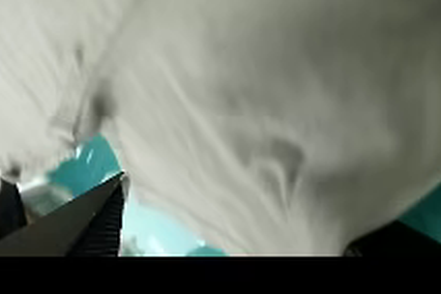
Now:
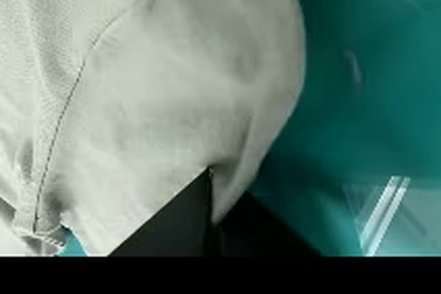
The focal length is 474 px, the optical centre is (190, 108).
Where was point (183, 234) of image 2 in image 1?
on the gripper
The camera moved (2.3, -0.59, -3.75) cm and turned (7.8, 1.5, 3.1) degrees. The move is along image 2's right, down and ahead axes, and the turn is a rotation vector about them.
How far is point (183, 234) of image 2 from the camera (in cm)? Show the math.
In image 1: it moves with the camera, so can't triangulate
Depth by eye ≈ 11.4 cm
